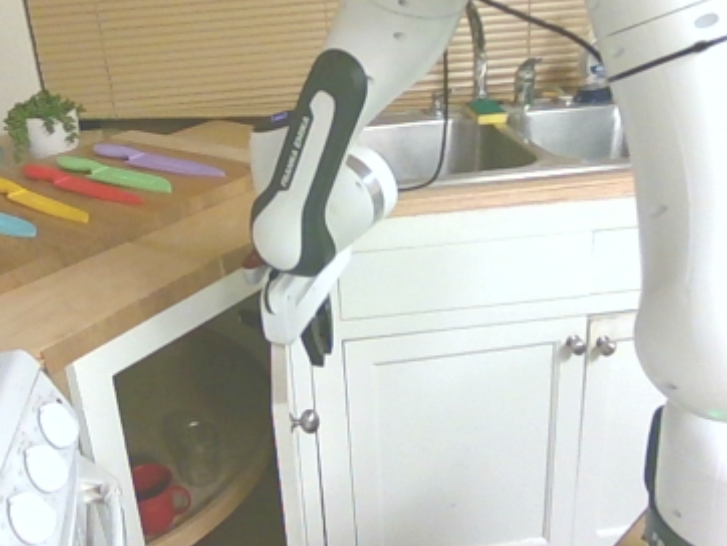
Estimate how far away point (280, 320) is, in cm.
93.5
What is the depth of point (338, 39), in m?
0.712
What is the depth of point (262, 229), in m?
0.816
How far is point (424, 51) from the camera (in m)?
0.703
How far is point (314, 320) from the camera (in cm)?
102.1
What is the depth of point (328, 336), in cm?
107.2
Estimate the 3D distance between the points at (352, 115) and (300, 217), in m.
0.126
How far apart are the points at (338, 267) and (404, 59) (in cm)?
41.2
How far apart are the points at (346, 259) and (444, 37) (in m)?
0.434
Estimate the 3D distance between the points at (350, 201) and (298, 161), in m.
0.096
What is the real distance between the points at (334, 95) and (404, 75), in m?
0.066
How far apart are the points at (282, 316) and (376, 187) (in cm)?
19.5
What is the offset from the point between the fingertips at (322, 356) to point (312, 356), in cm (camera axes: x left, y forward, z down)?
1.4, -2.3, -0.4
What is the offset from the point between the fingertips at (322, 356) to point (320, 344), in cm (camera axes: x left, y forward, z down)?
0.3, -3.6, -2.2
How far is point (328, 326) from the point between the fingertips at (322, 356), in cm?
4.7
